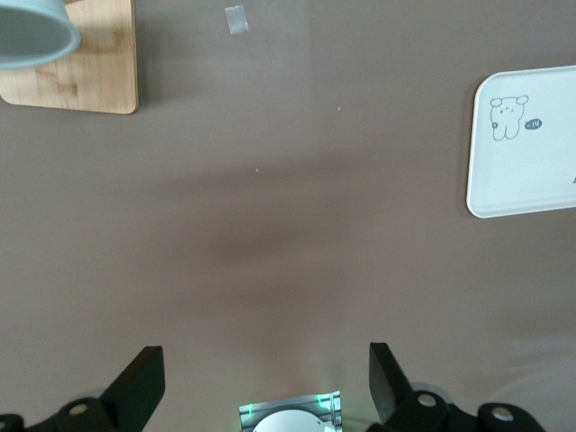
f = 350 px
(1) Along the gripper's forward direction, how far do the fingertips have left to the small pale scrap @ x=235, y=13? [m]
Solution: 0.300m.
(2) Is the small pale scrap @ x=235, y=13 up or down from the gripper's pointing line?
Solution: Up.
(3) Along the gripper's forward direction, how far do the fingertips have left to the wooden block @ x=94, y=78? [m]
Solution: 0.292m.
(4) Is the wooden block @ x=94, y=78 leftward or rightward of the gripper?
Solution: Left.
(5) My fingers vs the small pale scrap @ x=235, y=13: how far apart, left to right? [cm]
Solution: 6.0cm to the left.
